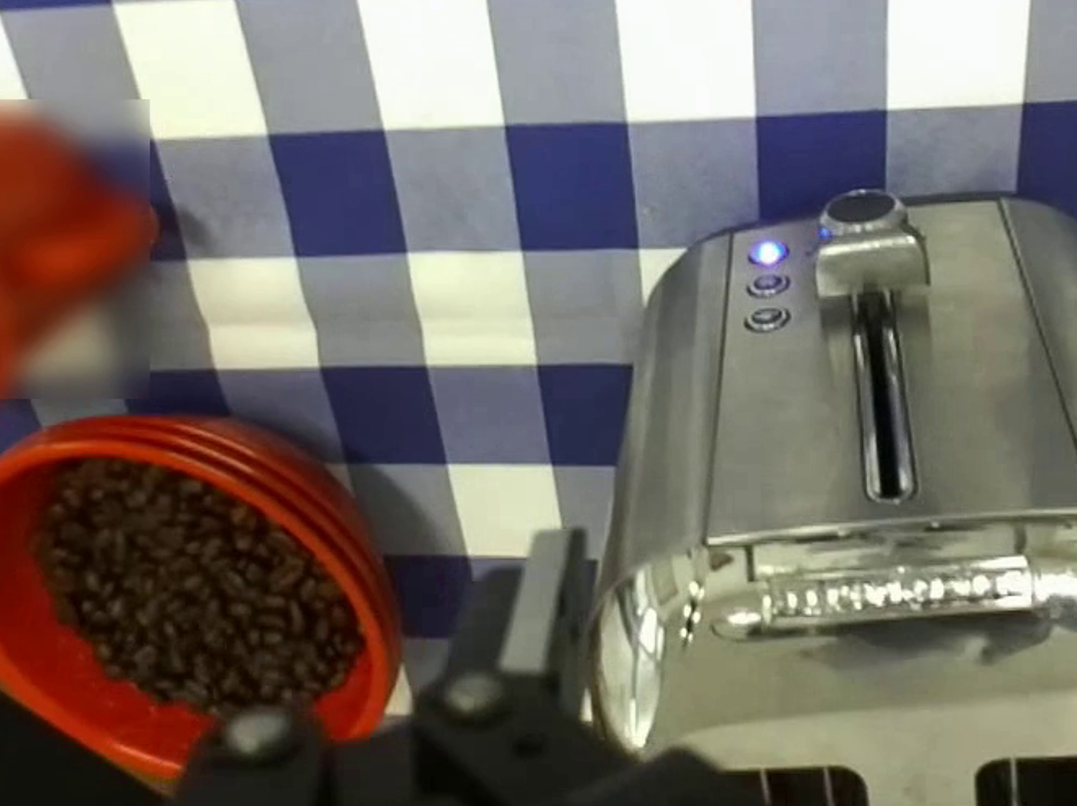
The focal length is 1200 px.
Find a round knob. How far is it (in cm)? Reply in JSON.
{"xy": [859, 212], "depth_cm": 33.6}
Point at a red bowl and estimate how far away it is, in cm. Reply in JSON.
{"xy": [142, 733], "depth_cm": 47.5}
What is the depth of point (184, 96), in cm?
39.3
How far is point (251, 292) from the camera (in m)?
0.43
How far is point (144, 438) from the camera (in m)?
0.39
